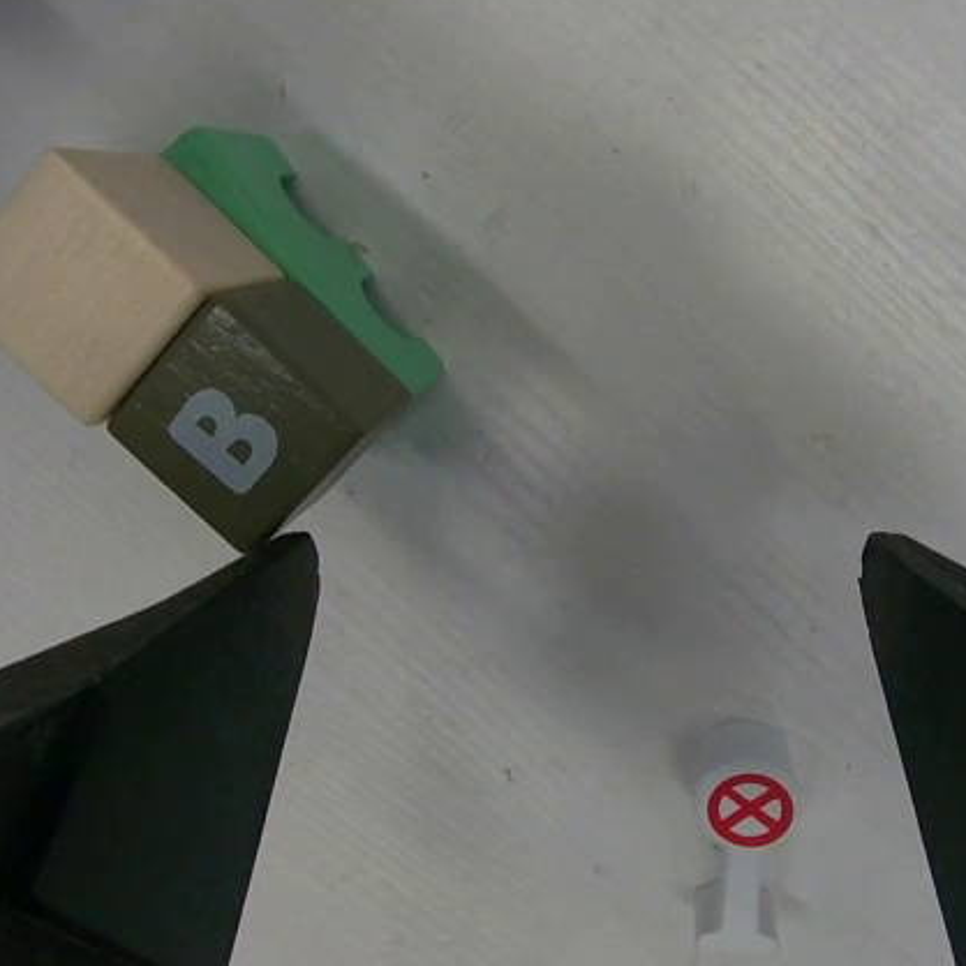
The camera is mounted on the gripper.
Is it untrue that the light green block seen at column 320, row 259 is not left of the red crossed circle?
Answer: yes
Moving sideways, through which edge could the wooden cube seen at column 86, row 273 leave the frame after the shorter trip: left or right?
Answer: left
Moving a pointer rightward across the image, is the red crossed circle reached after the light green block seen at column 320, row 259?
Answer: yes
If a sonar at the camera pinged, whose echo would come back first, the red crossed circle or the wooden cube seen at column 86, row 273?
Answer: the wooden cube
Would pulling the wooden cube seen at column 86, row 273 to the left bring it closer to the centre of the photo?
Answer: no
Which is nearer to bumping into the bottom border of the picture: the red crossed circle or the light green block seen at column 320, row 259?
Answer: the red crossed circle
